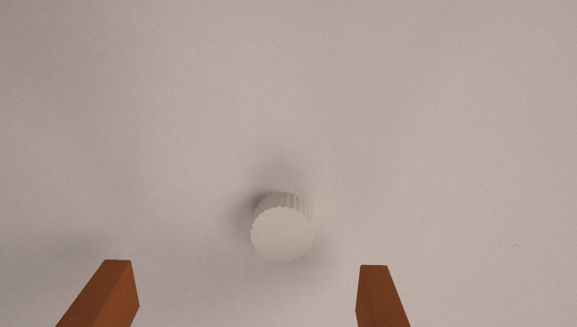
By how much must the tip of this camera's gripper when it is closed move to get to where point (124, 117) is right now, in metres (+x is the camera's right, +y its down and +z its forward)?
(-0.040, -0.054, 0.003)

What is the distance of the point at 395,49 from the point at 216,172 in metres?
0.07

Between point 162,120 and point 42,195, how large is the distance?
5.2 cm

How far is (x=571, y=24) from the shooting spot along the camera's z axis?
0.12m

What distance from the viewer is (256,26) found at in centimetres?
11.9

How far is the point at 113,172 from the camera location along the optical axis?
13.6 cm

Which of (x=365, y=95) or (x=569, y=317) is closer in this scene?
(x=365, y=95)

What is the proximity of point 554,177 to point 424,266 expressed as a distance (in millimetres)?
53

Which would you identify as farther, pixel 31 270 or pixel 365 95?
pixel 31 270

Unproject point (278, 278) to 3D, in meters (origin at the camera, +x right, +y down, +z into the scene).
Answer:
(-0.004, 0.043, 0.149)

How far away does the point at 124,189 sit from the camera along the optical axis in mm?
138

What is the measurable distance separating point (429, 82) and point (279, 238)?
68mm

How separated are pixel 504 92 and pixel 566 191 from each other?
0.04m

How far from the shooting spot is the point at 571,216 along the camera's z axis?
13.9 cm

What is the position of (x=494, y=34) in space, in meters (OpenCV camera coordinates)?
(0.061, -0.038, 0.119)

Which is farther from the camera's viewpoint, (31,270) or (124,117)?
(31,270)

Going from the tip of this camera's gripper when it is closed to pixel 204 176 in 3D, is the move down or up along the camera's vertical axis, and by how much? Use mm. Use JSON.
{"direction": "up", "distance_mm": 34}

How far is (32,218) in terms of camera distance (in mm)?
142

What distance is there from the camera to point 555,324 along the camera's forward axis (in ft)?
0.51

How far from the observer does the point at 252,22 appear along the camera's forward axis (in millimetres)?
118

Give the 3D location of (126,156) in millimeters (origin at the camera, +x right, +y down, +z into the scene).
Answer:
(-54, -2, 133)

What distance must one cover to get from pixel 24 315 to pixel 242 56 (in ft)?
0.44

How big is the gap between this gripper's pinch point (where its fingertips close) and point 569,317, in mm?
126

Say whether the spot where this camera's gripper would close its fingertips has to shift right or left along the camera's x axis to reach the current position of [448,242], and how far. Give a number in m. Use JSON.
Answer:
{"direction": "right", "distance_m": 0.071}

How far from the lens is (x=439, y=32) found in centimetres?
11.9
